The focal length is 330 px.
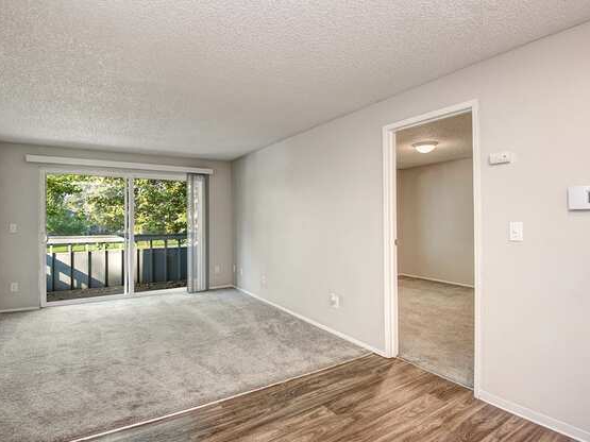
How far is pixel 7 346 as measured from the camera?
127 inches

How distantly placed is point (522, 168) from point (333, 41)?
1.42m

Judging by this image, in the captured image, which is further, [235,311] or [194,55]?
[235,311]

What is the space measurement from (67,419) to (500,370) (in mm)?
2791

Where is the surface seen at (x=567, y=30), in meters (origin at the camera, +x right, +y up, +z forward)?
(1.55, 1.09, 1.92)

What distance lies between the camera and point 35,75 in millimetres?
2449

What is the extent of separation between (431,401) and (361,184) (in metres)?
1.88

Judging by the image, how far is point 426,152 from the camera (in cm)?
498

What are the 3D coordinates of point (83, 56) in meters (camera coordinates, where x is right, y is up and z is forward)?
(-1.40, 1.09, 2.19)

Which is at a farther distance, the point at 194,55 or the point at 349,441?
the point at 194,55

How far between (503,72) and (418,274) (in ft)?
17.4

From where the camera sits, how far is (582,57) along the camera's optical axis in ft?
6.12

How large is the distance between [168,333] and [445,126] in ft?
12.9

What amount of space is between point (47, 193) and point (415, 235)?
6.55 meters

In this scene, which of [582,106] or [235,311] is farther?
[235,311]

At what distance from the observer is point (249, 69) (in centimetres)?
240

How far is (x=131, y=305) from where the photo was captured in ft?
15.7

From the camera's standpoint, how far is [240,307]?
465cm

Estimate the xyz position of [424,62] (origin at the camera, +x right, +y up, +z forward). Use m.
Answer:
(0.90, 1.10, 2.31)

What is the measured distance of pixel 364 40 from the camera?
6.67 ft

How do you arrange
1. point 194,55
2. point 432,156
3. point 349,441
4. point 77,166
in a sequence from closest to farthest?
point 349,441
point 194,55
point 77,166
point 432,156

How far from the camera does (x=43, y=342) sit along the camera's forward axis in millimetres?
3337

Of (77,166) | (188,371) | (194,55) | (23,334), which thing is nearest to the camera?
(194,55)
